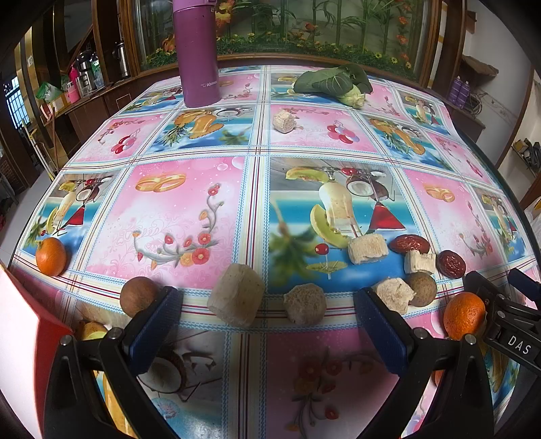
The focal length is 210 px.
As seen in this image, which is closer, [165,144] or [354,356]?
[354,356]

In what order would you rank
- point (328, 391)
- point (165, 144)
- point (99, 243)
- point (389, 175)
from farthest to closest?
point (165, 144) > point (389, 175) > point (99, 243) > point (328, 391)

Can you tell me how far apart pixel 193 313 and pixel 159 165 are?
152 mm

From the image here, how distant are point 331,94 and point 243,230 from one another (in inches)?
11.77

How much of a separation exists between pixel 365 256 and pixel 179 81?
0.50 meters

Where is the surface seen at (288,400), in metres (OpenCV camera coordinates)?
(0.010, 0.086, 0.077)

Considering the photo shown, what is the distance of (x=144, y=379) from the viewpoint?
78 mm

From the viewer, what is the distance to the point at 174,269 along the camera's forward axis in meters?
0.12

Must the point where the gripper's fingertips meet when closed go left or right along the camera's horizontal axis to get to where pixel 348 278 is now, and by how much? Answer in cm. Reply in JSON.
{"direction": "right", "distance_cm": 4.9}

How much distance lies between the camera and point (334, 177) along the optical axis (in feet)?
0.56

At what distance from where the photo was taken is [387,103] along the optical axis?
0.32 metres

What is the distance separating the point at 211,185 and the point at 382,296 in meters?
0.15

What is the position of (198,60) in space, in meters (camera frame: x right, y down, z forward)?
(-0.101, -0.243, 0.216)

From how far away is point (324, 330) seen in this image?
0.330ft

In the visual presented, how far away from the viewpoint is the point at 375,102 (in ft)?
1.04

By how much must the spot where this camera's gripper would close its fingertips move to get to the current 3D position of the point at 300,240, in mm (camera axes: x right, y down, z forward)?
(21, -27, 4)

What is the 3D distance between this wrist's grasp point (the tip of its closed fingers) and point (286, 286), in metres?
0.02

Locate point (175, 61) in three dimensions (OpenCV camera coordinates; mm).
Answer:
(-530, -955, 813)

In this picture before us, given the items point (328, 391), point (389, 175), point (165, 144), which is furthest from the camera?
point (165, 144)

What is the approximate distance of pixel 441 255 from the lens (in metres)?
0.12

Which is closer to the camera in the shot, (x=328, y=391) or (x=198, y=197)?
(x=328, y=391)

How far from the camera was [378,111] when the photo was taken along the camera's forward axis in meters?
0.29

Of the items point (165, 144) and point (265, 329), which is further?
point (165, 144)

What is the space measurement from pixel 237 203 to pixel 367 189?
4.34 inches

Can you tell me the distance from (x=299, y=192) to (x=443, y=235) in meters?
0.14

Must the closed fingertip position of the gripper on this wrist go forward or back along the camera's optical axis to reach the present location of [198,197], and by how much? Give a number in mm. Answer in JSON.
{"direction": "forward", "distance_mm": 26}

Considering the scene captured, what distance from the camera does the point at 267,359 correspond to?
3.60 inches
